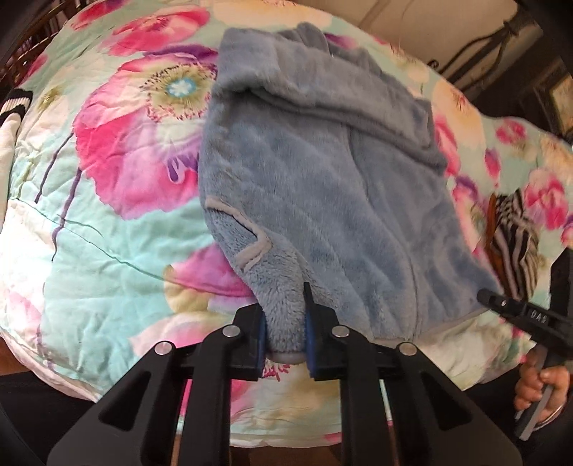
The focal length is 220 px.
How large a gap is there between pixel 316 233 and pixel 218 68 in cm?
21.3

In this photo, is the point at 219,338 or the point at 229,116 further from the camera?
the point at 229,116

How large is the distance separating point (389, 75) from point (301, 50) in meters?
0.185

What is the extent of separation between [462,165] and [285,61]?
397 millimetres

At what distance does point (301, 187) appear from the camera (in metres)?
0.195

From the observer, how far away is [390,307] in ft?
0.581

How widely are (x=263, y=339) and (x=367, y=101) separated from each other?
28.7 cm

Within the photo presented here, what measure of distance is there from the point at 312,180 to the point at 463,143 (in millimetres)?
445

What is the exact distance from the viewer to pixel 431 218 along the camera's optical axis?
239 millimetres

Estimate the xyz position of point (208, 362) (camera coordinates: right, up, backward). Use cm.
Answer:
(-2.5, -4.1, -6.0)

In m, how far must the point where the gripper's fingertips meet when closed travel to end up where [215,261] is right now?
0.070

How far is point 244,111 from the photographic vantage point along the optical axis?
19.8 centimetres

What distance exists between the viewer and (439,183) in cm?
26.2

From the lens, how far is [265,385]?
139 mm

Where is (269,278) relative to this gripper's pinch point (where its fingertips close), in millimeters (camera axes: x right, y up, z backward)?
(-8, 13, 20)

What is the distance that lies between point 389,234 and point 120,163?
27.3 cm

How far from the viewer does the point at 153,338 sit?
0.430 ft

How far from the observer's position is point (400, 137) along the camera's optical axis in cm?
25.1

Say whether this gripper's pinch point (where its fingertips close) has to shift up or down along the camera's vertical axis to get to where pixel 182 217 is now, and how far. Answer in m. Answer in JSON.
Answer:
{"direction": "up", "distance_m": 0.049}

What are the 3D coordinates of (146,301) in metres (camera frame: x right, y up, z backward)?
(-0.108, -0.052, -0.142)

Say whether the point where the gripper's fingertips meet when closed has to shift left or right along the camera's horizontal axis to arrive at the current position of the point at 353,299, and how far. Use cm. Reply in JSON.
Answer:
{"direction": "right", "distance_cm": 5.4}

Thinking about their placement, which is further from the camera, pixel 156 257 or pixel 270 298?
pixel 156 257

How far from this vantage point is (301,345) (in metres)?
0.093

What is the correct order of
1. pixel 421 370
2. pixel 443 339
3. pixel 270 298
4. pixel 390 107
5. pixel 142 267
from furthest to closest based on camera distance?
pixel 390 107 → pixel 443 339 → pixel 142 267 → pixel 270 298 → pixel 421 370

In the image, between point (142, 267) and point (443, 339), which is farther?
point (443, 339)

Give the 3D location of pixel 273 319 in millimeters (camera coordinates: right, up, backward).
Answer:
(-5, -39, -97)

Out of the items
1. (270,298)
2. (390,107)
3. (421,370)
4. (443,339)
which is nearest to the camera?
(421,370)
